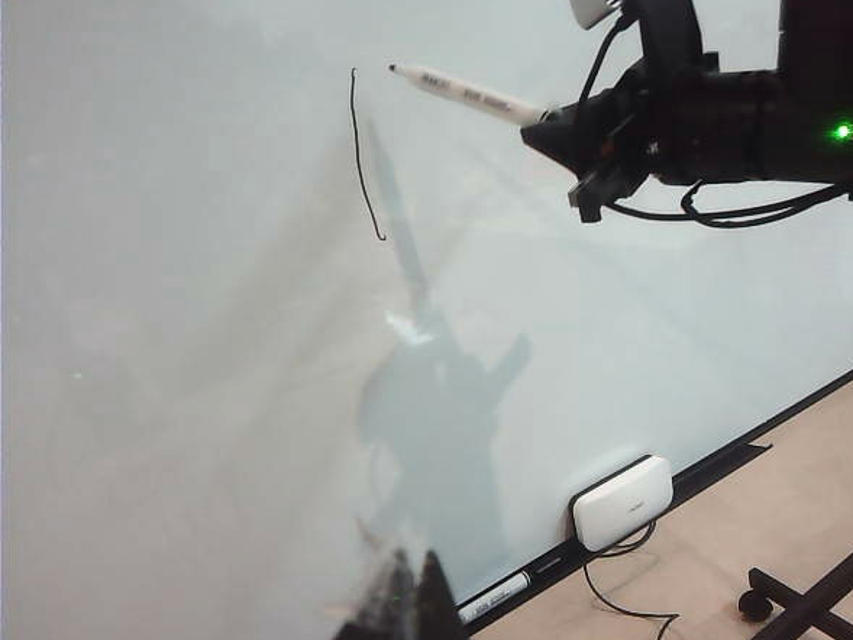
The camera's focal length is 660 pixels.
Q1. How far the fingers are from the marker seen at (510, 110), in cm?
A1. 40.3 centimeters

Q2. Is the whiteboard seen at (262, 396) sitting left or right of the fingertips?
A2. left

Q3. Still short of the whiteboard after the jaws advance 58 centimeters straight ahead? (yes/no)
A3. no

